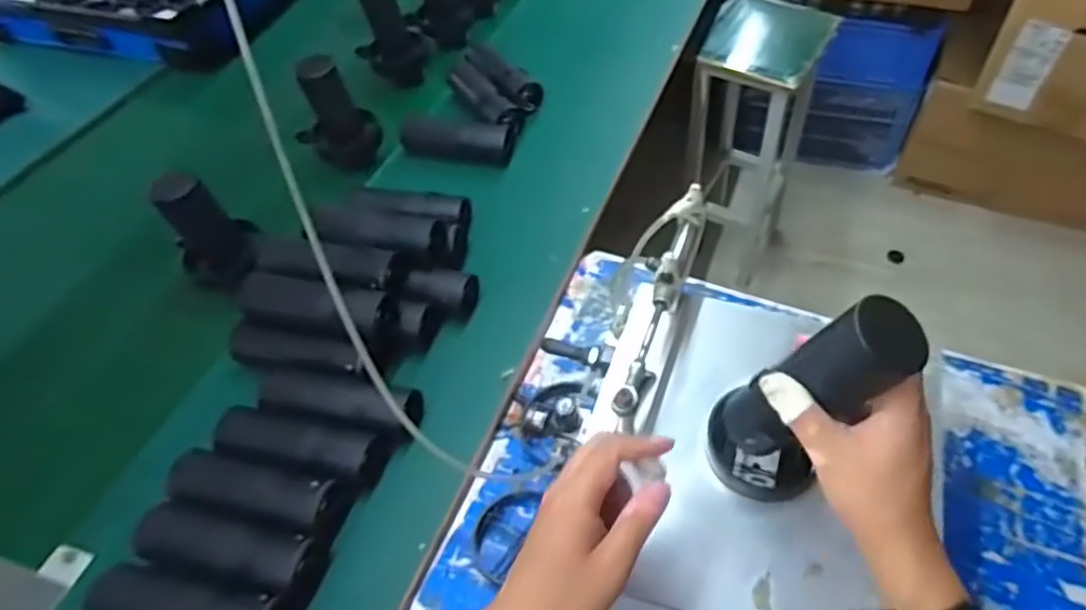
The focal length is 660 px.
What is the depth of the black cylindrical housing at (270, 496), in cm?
64.4
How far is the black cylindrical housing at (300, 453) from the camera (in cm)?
68.2
